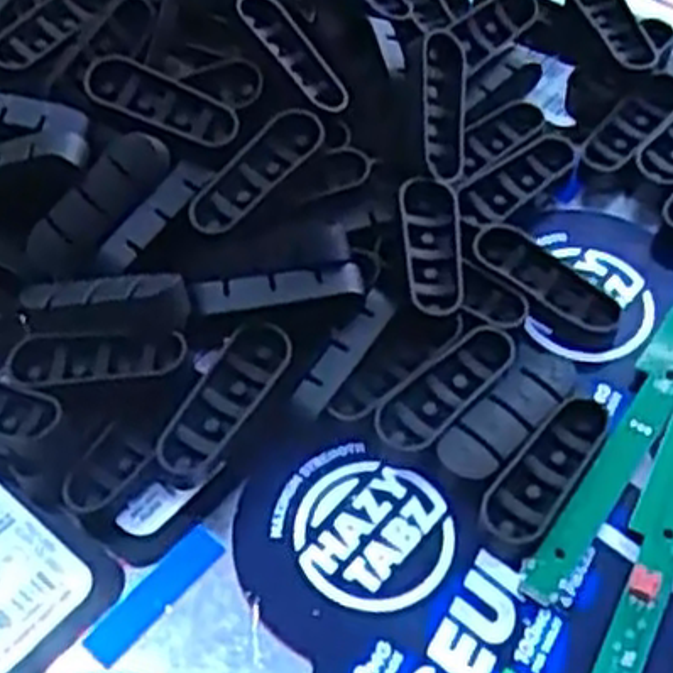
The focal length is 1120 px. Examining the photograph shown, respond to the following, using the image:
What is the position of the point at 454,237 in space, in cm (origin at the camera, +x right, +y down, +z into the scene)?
(3.4, -2.9, 32.4)

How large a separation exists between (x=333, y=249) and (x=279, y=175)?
35 mm

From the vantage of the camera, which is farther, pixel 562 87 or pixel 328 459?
pixel 562 87

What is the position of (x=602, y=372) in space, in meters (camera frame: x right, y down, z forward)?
(0.074, 0.010, 0.315)

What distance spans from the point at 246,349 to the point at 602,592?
0.11 m

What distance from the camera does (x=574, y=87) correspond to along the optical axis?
0.37 metres

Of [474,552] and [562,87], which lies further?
[562,87]

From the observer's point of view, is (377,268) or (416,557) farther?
(377,268)

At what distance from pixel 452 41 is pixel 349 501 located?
148 mm

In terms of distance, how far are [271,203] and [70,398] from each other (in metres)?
0.08

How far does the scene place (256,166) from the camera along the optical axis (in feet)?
1.05

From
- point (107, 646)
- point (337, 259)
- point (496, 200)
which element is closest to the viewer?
point (107, 646)

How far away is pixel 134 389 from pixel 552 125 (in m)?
0.16

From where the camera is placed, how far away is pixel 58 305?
0.30m

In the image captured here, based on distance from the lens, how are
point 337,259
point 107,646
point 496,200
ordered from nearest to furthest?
point 107,646
point 337,259
point 496,200

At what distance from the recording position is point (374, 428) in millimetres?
299

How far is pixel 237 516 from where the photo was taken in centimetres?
29.0

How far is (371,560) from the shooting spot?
11.26 inches

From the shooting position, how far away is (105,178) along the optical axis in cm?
31.0

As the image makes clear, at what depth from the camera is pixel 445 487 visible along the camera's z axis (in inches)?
11.45

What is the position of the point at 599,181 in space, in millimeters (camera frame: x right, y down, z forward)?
(82, -48, 349)

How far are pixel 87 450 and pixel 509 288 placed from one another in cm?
12.5

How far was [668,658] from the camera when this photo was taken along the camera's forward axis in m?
0.27
